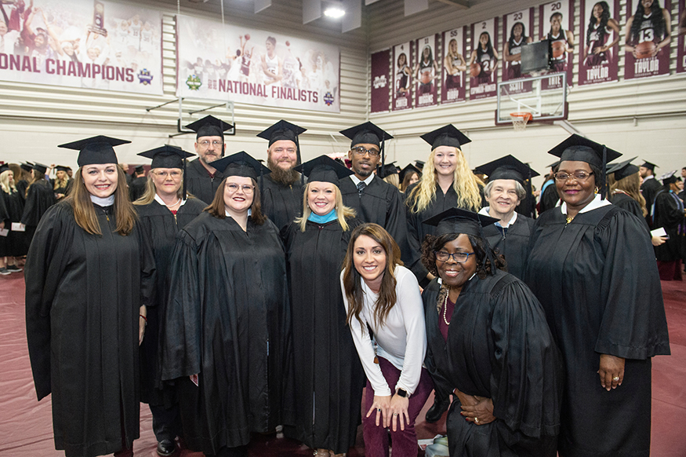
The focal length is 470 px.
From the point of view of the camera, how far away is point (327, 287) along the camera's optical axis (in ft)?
9.97

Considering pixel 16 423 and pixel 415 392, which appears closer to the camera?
pixel 415 392

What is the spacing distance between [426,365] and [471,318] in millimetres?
485

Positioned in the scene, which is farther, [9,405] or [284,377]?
[9,405]

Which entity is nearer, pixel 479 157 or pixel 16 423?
pixel 16 423

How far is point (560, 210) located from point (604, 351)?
0.79 m

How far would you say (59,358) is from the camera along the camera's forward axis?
272cm

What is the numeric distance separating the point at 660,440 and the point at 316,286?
261 cm

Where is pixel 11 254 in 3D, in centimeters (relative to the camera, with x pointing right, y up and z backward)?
(-690, -55, -987)

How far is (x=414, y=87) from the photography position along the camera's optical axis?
14.8 meters

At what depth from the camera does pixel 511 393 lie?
2.21 metres

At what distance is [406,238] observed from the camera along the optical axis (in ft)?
12.4

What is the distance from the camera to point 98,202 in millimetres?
2846

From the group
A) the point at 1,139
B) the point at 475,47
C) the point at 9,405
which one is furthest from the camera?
the point at 475,47

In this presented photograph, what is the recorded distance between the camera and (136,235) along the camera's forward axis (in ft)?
9.66

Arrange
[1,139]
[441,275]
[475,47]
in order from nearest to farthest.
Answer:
[441,275] → [1,139] → [475,47]

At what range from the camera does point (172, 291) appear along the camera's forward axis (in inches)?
110

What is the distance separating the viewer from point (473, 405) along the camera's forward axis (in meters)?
2.37

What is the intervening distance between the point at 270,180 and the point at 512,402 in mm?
2596

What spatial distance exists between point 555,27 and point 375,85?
20.2ft

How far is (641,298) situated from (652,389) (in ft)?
8.62

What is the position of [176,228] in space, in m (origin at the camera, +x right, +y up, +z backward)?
(-1.19, 0.00, -3.38)

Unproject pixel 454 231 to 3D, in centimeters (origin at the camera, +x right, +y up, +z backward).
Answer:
(56, -1, -241)
